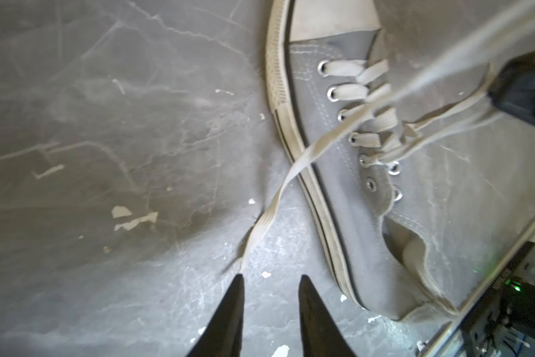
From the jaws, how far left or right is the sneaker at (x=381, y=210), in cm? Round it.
Roughly 7 cm right for the sneaker at (x=381, y=210).

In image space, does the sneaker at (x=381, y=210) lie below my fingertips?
No.

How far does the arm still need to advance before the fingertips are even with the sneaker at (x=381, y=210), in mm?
41 mm.

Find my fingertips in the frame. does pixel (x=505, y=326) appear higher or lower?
Pixel (x=505, y=326) is lower in the frame.

